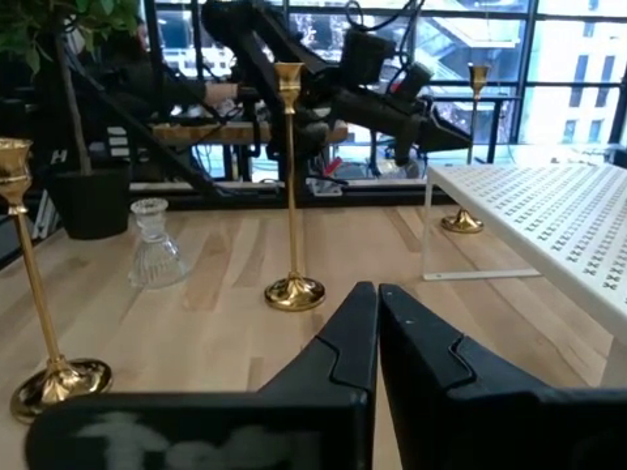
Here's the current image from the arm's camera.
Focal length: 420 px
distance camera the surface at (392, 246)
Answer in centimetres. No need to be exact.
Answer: 59 centimetres
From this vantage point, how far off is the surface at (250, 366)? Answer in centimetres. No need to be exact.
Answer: 36 centimetres
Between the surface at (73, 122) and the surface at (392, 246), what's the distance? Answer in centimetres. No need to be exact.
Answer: 50 centimetres
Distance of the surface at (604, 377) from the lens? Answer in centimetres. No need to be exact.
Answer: 19 centimetres
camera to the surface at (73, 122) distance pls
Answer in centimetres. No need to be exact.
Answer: 64 centimetres
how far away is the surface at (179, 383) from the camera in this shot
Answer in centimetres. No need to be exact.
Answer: 35 centimetres
